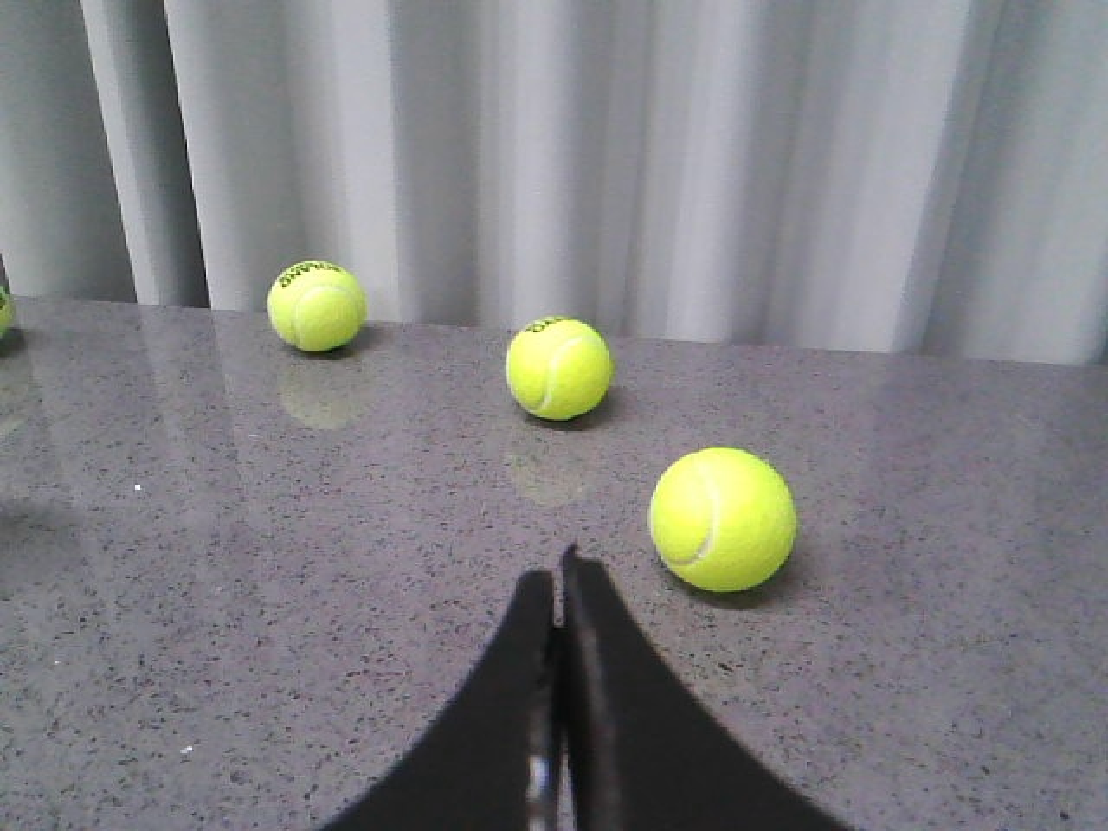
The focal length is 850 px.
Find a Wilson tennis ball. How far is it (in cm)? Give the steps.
Location: (317, 302)
Endpoints: (267, 306), (366, 306)
Apparent span = 366 - 267 = 99 px
Actual span ≈ 6.9 cm
Distance from the camera = focal length · actual span / apparent span = 850 · 6.9 / 99 = 59.2 cm
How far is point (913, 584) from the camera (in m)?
0.415
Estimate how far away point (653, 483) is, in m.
0.491
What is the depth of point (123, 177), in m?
0.675
